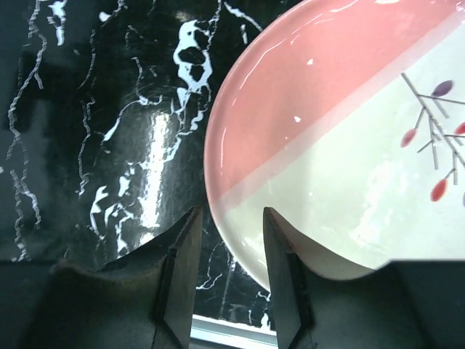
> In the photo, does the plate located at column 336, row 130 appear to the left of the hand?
No
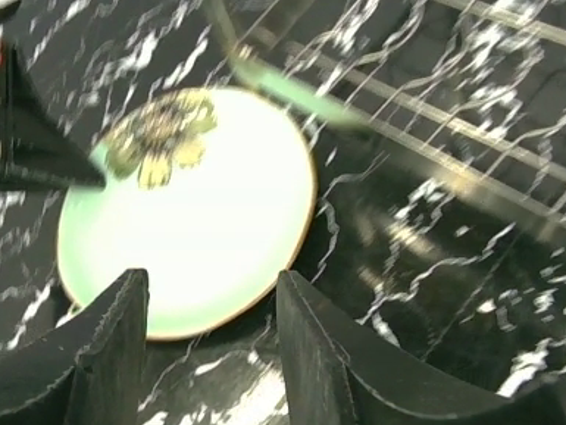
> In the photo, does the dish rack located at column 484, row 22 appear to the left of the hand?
No
